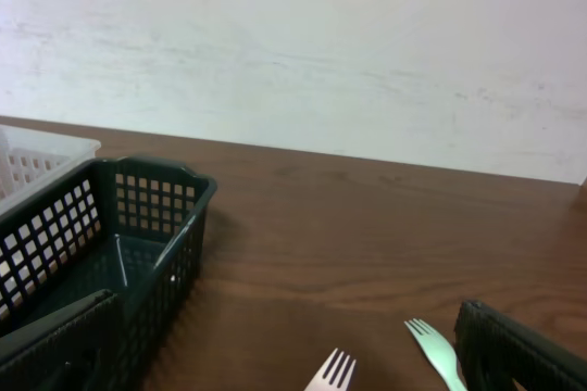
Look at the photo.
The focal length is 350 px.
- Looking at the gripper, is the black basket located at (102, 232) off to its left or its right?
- left
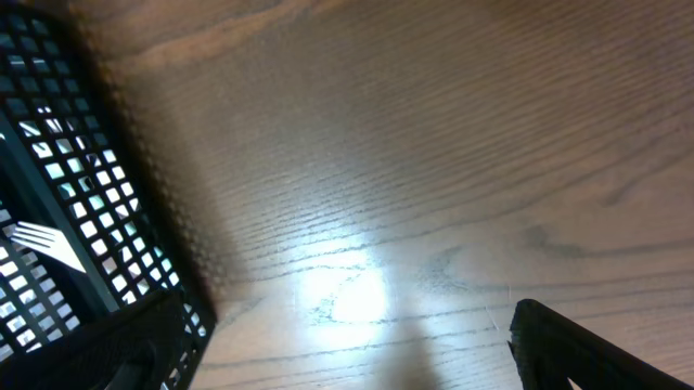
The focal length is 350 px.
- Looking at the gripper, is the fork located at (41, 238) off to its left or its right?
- left
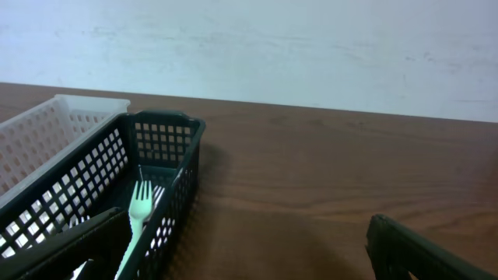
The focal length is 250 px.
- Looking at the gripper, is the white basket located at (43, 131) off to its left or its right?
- left
